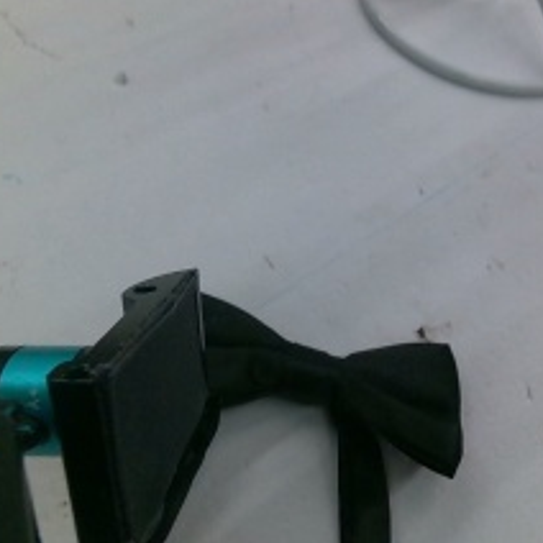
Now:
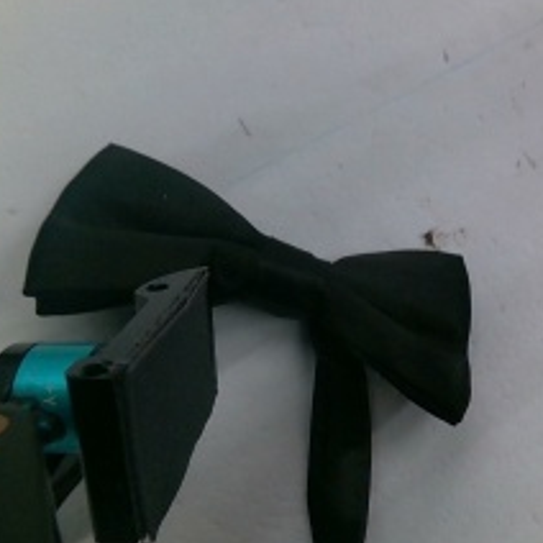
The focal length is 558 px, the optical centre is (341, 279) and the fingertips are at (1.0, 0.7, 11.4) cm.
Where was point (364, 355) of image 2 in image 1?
[377, 429]
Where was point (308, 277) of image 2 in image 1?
[325, 371]
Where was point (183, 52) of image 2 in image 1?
[219, 210]
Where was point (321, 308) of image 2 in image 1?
[337, 394]
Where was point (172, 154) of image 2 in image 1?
[215, 286]
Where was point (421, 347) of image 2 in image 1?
[420, 417]
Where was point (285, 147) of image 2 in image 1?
[301, 273]
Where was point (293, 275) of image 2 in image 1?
[313, 370]
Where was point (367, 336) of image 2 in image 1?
[376, 412]
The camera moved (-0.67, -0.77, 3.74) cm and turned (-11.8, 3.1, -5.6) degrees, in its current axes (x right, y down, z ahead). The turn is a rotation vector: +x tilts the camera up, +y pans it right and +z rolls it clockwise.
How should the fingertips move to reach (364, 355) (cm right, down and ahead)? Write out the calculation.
Same point in image 1: (377, 429)
Lens distortion: small
With the camera's turn undone = (377, 429) rotated by (11.8, -3.1, 5.6) degrees = (337, 312)
Shift in y = 312 − 355 = -43 px
Pixels from centre = 312 − 279 = 33 px
Depth = (focal length × move down − pixels from centre × move ahead) ÷ shift = (558 × (-0.77) − 33 × 3.74) ÷ (-43) = (-429.66 − 123.42) ÷ (-43) = -553.08 ÷ (-43) = 12.9 cm
Right of the camera = (x − centre x) × depth ÷ focal length = (364 − 341) × 12.9 ÷ 558 = 0.5 cm
Down from the camera = (y − centre y) × depth ÷ focal length = (355 − 279) × 12.9 ÷ 558 = 1.8 cm
Offset = (right, down, depth) − fingertips = (0.5, 1.8, 12.9) − (1.0, 0.7, 11.4) = (-0.5, 1.1, 1.5) cm
Between the fingers? maybe
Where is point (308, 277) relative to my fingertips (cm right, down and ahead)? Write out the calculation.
Same point in image 1: (325, 371)
Lens distortion: small
With the camera's turn undone = (325, 371) rotated by (11.8, -3.1, 5.6) degrees = (292, 252)
Shift in y = 252 − 277 = -25 px
Pixels from centre = 252 − 279 = -27 px
Depth = (focal length × move down − pixels from centre × move ahead) ÷ shift = (558 × (-0.77) − (-27) × 3.74) ÷ (-25) = (-429.66 − (-100.98)) ÷ (-25) = -328.68 ÷ (-25) = 13.1 cm
Right of the camera = (x − centre x) × depth ÷ focal length = (308 − 341) × 13.1 ÷ 558 = -0.8 cm
Down from the camera = (y − centre y) × depth ÷ focal length = (277 − 279) × 13.1 ÷ 558 = 0.0 cm
Offset = (right, down, depth) − fingertips = (-0.8, 0.0, 13.1) − (1.0, 0.7, 11.4) = (-1.8, -0.7, 1.7) cm
Between the fingers? no
